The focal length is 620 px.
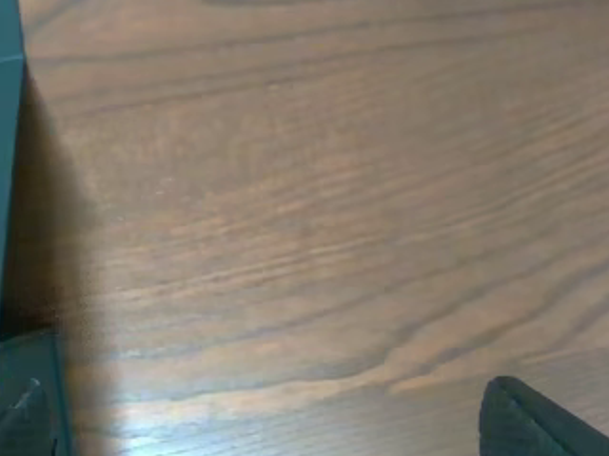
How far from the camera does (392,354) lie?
366 millimetres

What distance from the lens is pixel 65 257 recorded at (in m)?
0.359

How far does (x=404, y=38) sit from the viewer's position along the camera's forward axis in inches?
14.70

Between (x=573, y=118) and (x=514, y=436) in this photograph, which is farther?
(x=573, y=118)

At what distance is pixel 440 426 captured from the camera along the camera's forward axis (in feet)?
1.198

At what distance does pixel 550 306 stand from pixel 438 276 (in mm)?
67

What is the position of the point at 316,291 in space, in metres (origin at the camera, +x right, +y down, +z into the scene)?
(0.006, 0.037, 0.365)

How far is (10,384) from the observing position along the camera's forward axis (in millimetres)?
290

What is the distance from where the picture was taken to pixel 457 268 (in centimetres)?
36.9

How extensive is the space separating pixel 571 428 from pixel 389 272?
29.0 cm

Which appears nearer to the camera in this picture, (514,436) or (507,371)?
(514,436)

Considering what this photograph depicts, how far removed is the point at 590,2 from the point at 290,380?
28.9cm

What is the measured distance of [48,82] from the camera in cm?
36.3

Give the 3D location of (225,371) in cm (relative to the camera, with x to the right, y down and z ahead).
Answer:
(-4.7, 8.3, 36.1)

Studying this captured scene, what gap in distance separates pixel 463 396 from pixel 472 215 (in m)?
0.104

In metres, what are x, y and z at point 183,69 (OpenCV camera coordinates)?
(-0.074, -0.097, 0.367)

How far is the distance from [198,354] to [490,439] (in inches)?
11.23

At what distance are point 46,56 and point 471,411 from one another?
329mm

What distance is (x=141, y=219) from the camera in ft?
1.188

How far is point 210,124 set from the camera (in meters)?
0.366
